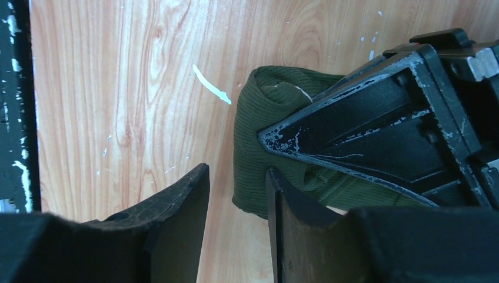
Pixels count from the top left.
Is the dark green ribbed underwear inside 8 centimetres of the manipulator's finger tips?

yes

